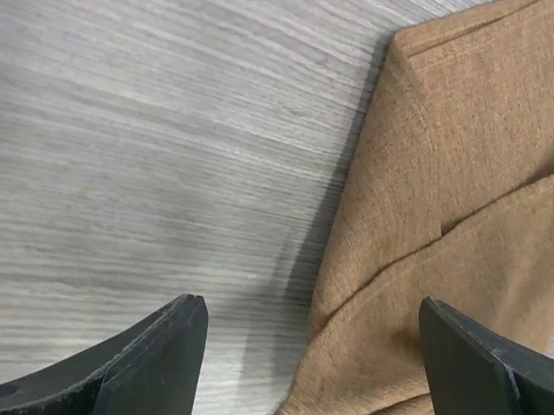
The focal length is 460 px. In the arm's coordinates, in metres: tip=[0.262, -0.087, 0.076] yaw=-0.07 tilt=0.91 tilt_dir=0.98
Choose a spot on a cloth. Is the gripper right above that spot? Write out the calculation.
Cloth: pixel (504, 125)
Spot straight below the gripper: (234, 279)
Offset right in the image ≈ 0.179 m
Offset up in the image ≈ 0.081 m
Image right, in the arm's axes = (cos(yaw), sin(yaw)) = (cos(-0.07), sin(-0.07)) = (0.998, -0.070)
Image up, in the arm's axes = (-sin(yaw), cos(yaw)) = (0.070, 0.998)
Move = offset right × image right + offset up × image up = 0.179 × (0.998, -0.070) + 0.081 × (0.070, 0.998) = (0.184, 0.068) m
Goal = tip + move = (0.262, -0.087) + (0.184, 0.068) = (0.446, -0.019) m
Distance to move = √(0.184² + 0.068²) = 0.196 m
Lined up (within 0.02 m)? 0.196 ≥ 0.02, so no
